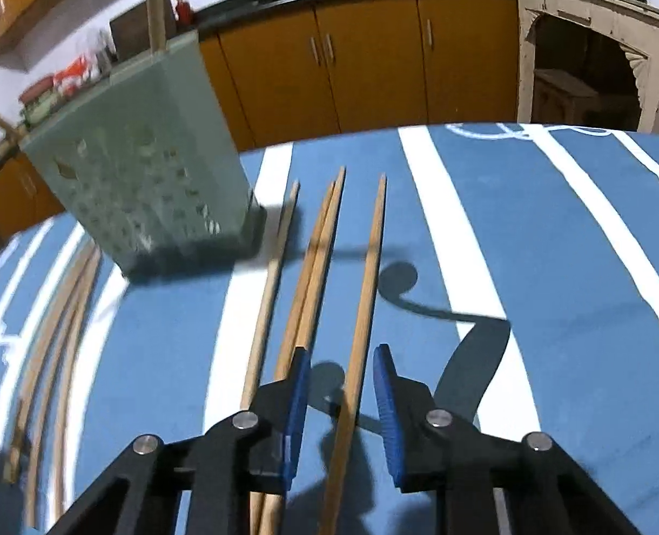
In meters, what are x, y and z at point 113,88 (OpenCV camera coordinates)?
(-0.107, -0.088, 0.121)

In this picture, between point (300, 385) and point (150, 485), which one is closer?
point (150, 485)

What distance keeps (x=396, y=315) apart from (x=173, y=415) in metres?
0.134

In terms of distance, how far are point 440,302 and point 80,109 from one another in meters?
0.223

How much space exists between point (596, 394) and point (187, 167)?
0.798ft

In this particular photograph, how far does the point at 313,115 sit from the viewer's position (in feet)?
4.231

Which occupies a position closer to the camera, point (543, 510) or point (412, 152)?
point (543, 510)

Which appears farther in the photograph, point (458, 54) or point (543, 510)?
point (458, 54)

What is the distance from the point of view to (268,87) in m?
1.190

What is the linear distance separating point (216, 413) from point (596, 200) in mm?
298

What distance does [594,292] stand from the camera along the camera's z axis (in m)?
0.149

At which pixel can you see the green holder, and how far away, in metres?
(138, 170), 0.165 metres

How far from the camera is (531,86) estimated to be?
0.996 meters

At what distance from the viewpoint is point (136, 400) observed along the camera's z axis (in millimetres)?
164

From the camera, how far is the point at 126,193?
17.7cm

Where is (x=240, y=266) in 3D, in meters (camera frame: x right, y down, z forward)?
(-0.060, 0.000, 0.219)

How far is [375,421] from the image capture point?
0.446 ft

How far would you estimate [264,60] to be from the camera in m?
1.098
